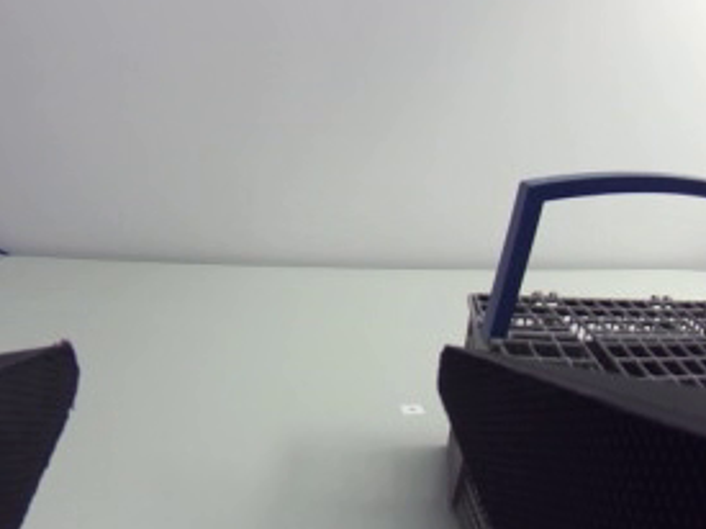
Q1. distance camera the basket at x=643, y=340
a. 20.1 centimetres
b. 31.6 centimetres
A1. b

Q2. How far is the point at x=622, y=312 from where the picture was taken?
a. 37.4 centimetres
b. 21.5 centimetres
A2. a

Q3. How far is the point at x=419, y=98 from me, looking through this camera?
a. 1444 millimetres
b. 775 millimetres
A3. b

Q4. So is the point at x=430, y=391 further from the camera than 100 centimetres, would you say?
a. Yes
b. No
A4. b

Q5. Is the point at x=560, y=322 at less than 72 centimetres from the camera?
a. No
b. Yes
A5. b

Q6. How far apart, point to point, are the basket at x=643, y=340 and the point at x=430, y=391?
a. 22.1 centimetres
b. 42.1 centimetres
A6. a

